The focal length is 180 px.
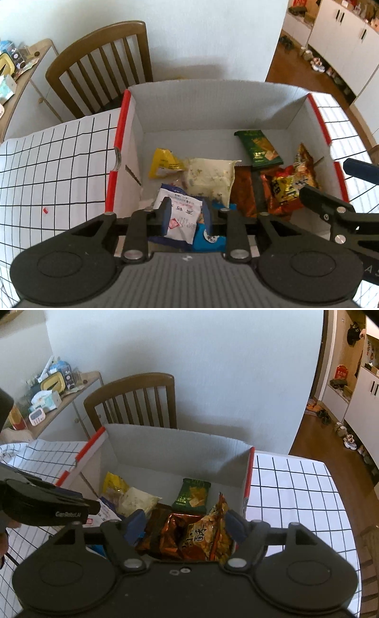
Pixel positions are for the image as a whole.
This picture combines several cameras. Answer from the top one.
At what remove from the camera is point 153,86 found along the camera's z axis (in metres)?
0.23

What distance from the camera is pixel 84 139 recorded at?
1.027 feet

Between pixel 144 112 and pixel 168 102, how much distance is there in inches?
1.68

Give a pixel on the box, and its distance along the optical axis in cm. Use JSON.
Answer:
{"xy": [212, 106], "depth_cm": 26.5}

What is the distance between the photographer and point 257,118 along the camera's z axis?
28.9 cm

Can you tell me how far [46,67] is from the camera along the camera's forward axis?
54.3cm

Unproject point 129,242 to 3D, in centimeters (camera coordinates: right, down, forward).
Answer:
(-2.5, 3.7, 6.5)

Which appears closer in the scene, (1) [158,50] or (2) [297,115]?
(2) [297,115]

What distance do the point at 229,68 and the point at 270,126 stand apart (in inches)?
35.93

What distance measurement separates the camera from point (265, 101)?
10.01 inches

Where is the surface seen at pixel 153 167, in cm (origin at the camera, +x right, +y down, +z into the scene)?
(-5.0, 1.9, 25.0)

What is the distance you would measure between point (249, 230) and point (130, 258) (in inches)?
2.52

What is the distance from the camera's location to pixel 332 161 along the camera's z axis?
7.17 inches

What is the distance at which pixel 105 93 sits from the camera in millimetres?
750

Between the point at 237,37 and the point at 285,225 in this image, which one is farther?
the point at 237,37

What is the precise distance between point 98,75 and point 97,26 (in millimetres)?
276

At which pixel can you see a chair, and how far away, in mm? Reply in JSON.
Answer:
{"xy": [101, 70], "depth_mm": 669}

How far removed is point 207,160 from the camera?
0.24 m

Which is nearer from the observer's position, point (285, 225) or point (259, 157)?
point (285, 225)
